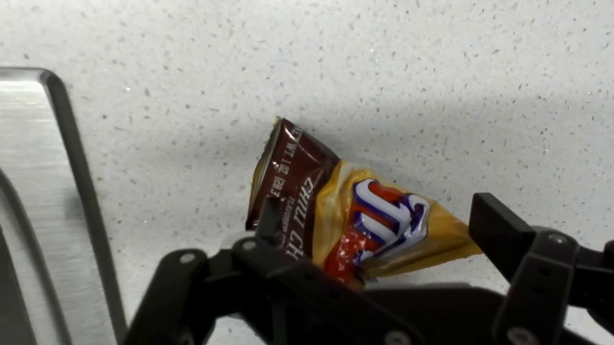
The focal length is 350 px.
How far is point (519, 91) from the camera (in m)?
0.216
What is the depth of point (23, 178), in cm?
17.2
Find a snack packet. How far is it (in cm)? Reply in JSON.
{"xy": [371, 231], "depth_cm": 15.8}
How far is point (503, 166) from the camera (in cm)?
23.0
